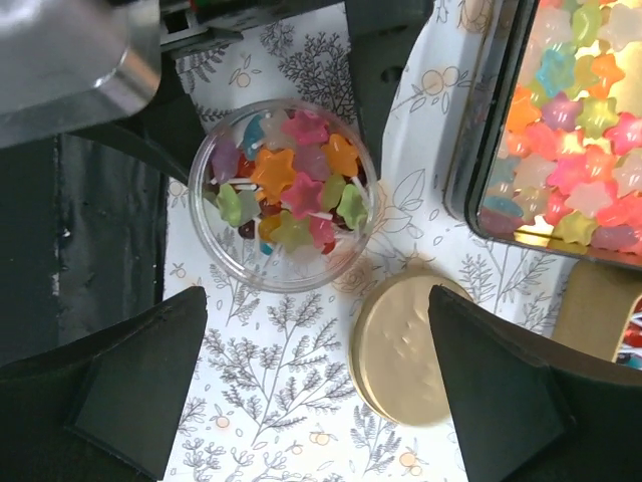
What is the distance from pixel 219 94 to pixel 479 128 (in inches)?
5.42

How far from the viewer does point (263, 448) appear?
0.895 ft

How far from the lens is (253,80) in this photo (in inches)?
8.44

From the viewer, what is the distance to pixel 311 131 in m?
0.180

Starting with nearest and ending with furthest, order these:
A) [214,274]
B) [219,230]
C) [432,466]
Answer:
1. [219,230]
2. [214,274]
3. [432,466]

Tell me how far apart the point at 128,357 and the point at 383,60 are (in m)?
0.115

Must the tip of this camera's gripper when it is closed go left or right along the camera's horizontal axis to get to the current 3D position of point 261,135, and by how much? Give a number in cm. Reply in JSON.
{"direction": "left", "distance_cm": 2.6}

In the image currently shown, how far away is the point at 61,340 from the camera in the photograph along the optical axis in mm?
262

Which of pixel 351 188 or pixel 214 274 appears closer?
pixel 351 188

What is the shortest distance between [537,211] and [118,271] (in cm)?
24.9

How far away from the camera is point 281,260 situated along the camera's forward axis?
207 mm

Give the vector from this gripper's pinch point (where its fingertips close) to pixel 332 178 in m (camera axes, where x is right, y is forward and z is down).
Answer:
(0.007, 0.036, -0.051)

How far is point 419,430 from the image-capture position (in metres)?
0.262

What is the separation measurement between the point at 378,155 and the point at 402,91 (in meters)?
0.051

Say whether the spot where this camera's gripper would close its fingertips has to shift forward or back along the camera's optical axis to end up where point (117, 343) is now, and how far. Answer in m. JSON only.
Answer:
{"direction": "back", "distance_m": 0.060}

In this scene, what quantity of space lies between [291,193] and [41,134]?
122mm

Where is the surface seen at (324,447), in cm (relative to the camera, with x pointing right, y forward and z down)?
(0.2, 27.0, 13.9)

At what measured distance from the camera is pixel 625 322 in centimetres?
18.4

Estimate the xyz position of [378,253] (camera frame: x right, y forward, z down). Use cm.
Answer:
(3.4, 23.4, 0.5)

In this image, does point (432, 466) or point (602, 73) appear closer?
point (602, 73)

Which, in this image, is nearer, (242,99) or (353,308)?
(242,99)

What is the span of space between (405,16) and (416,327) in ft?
0.507

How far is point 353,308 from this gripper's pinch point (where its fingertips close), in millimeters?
99

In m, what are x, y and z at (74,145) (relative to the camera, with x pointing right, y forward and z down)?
(-0.145, 0.229, -0.059)

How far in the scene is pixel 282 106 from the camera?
0.593 ft

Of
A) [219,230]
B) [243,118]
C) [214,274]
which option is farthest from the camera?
[214,274]

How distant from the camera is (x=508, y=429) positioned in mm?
87
